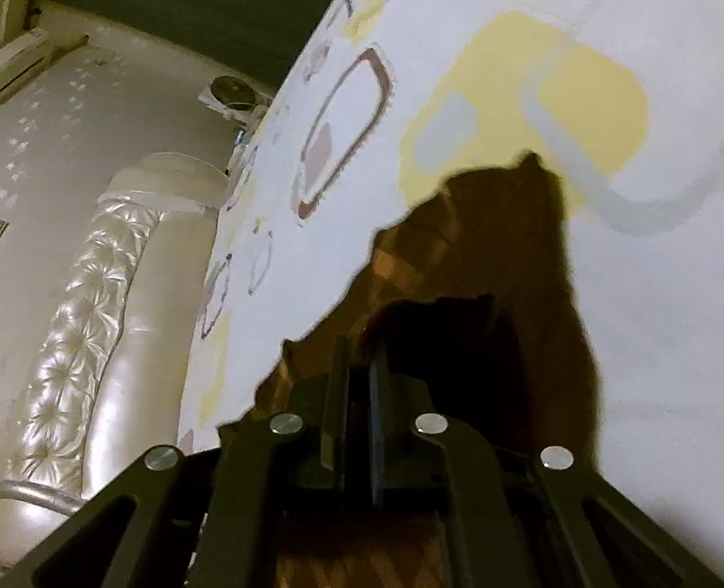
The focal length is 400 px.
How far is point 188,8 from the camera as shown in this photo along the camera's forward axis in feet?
6.619

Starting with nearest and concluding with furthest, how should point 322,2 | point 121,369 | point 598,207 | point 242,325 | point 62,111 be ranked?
point 598,207 < point 242,325 < point 121,369 < point 62,111 < point 322,2

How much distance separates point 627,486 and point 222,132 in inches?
101.98

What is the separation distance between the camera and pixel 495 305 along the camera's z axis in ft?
0.581

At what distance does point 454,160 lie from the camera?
26.4 centimetres

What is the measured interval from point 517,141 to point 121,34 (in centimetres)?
320.5

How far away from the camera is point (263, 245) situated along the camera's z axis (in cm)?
71.5

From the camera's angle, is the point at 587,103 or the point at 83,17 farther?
the point at 83,17

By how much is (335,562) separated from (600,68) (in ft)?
1.111

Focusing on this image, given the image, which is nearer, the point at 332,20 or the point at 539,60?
the point at 539,60

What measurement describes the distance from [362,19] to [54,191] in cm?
175.8

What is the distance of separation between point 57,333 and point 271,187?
949 mm

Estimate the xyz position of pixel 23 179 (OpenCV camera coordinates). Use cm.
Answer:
(-171.4, -51.3, 143.5)

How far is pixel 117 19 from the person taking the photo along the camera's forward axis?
1.990m

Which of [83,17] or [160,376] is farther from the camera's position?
[83,17]

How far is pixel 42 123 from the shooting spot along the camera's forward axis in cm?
164.1

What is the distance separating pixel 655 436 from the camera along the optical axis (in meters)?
0.107

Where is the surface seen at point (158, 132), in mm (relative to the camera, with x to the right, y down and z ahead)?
(-1211, -923, 2029)

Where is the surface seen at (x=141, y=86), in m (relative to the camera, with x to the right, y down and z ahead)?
(-1.524, -1.372, 2.182)

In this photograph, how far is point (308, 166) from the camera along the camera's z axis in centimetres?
60.5

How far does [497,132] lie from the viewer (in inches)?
8.96

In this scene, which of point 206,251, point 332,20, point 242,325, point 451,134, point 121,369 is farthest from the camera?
point 206,251

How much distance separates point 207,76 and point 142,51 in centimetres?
58.0
